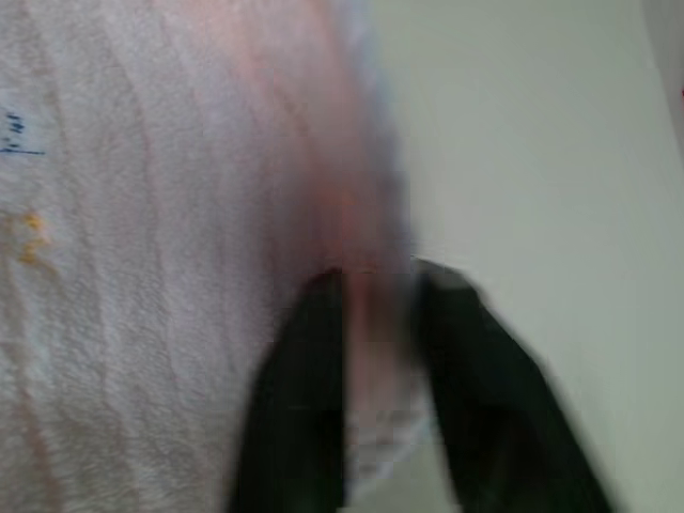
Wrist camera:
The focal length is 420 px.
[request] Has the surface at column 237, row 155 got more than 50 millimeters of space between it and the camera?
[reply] Yes
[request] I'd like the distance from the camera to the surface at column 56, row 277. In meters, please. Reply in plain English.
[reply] The surface at column 56, row 277 lies at roughly 0.085 meters from the camera.
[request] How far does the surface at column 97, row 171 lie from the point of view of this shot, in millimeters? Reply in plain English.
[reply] From the viewpoint of this photo, the surface at column 97, row 171 is 94 millimeters away.
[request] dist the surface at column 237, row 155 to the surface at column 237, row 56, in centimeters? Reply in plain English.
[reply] The vector from the surface at column 237, row 155 to the surface at column 237, row 56 has a length of 2.8 centimeters.
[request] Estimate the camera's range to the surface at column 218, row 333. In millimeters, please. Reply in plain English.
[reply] The distance between the lens and the surface at column 218, row 333 is 95 millimeters.
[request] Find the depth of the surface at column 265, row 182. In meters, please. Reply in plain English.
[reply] In this image, the depth of the surface at column 265, row 182 is roughly 0.109 meters.
